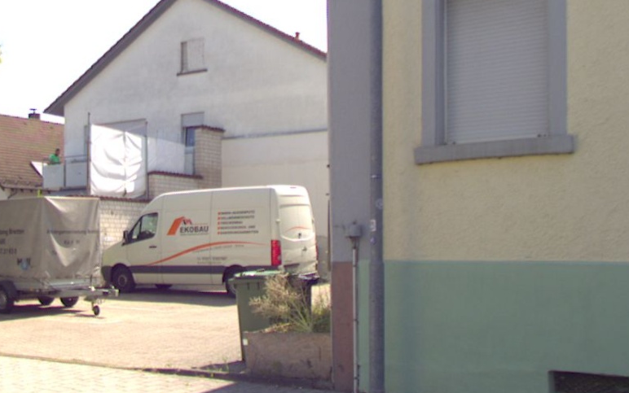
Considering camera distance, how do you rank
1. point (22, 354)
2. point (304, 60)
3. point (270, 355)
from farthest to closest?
1. point (304, 60)
2. point (22, 354)
3. point (270, 355)

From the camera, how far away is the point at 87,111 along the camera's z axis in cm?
3024

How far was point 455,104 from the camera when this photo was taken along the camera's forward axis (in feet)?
25.4

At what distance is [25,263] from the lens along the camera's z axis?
15.6 meters

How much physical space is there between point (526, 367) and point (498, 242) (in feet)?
3.37

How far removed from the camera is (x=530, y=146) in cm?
713

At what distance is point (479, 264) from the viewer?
7.34m

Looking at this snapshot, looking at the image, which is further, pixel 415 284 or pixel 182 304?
pixel 182 304

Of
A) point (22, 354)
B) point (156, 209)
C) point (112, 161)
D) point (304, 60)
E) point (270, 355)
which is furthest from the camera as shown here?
point (304, 60)

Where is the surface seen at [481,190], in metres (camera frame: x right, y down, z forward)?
(1.37, -0.04, 7.41)

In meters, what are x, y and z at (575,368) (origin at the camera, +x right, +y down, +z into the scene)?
(2.00, 1.33, 6.94)

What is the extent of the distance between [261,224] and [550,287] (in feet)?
40.3

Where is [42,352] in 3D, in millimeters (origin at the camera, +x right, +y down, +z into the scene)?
(-3794, 2136, 10897)

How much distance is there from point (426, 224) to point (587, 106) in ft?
5.18

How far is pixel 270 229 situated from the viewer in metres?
18.8

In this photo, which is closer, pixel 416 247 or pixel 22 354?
pixel 416 247

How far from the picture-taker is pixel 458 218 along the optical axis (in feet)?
24.6

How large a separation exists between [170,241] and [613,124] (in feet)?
47.5

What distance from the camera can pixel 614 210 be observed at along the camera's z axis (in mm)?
6901

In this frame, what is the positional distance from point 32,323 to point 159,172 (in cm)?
1079

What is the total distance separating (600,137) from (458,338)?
1953mm

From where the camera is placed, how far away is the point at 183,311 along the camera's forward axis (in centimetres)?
1735

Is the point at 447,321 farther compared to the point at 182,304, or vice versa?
the point at 182,304
